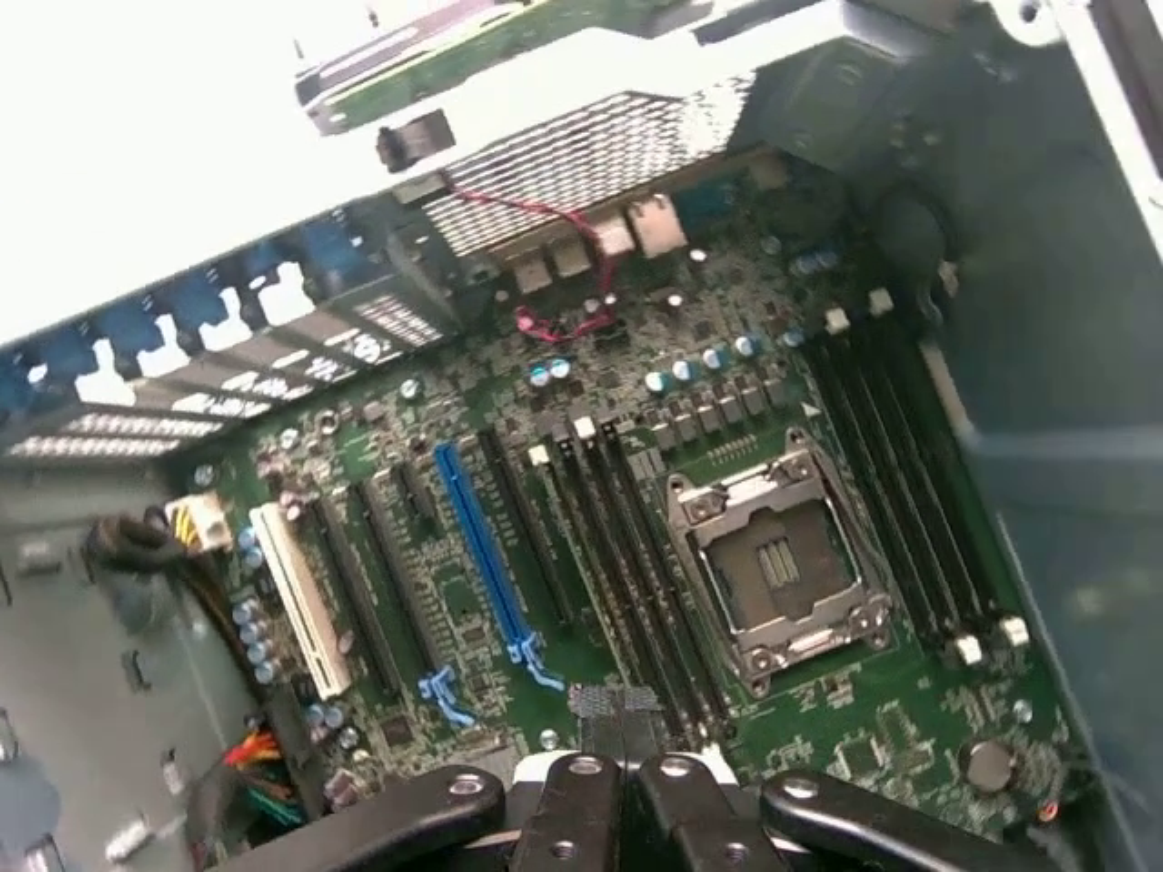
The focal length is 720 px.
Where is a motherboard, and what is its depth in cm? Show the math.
Location: (700, 509)
Endpoints: (319, 788), (959, 452)
Apparent size = √((959 - 319)² + (788 - 452)²) = 723 px
Actual size ≈ 31.5 cm
Distance from the camera = focal length · actual size / apparent size = 720 · 31.5 / 723 = 31.4 cm
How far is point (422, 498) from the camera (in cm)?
31.1
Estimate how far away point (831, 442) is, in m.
0.313
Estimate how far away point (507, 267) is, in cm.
30.5
